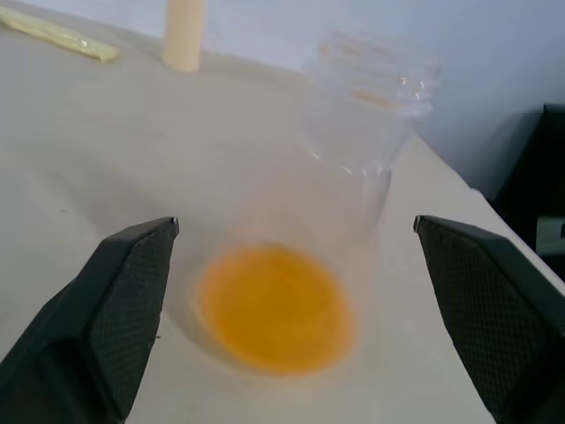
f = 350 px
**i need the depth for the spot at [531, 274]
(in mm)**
It's 65 millimeters away.

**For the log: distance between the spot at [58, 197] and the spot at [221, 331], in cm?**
Looks like 16.0 centimeters.

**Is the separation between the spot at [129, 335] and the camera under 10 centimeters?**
yes

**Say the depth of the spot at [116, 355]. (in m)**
It's 0.063 meters away.

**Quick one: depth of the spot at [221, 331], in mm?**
That's 184 millimeters.

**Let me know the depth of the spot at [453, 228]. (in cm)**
8.4 centimeters.

